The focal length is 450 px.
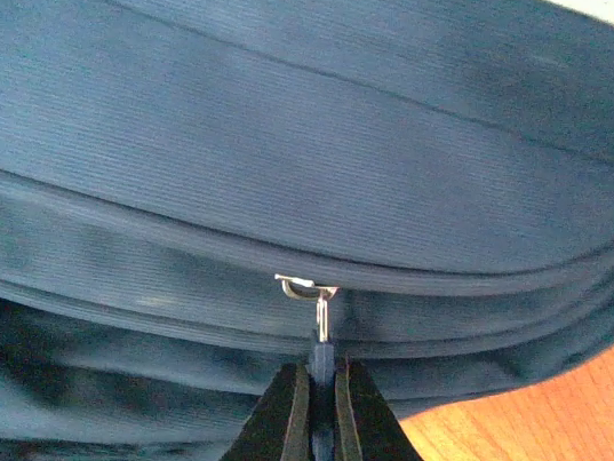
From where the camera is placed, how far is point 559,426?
0.544ft

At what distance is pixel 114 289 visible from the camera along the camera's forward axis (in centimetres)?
10.1

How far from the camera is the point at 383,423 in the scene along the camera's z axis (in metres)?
0.06

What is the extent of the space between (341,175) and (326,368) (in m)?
0.04

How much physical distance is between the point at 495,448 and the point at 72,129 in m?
0.17

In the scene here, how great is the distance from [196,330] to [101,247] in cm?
2.8

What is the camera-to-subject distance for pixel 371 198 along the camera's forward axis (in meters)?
0.08

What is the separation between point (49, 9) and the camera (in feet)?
0.29

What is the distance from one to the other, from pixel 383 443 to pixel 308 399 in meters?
0.02

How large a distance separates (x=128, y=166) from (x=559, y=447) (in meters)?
0.18

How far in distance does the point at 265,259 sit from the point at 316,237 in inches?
0.42

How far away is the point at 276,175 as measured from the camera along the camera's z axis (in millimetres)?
84

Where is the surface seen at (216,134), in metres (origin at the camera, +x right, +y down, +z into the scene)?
(-0.017, -0.018, 0.085)

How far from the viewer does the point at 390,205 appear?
8.3 cm

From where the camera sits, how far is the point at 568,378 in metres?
0.17

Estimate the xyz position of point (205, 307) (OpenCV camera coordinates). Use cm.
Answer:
(-2.3, 1.7, 10.0)

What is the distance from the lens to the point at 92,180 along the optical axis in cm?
8.6

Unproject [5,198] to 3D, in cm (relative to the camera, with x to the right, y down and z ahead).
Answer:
(-6.2, -0.7, 9.2)

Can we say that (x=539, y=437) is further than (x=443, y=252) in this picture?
Yes
